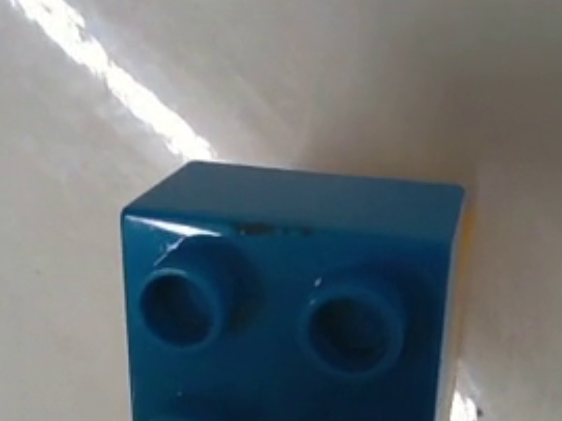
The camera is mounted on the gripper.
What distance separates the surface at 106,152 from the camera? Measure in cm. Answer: 14.2
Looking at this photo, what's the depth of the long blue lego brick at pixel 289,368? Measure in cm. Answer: 7.5
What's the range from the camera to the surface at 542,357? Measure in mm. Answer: 137
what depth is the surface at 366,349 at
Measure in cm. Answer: 7.2
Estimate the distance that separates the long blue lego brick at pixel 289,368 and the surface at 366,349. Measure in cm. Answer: 0.8
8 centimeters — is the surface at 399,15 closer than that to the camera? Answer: no
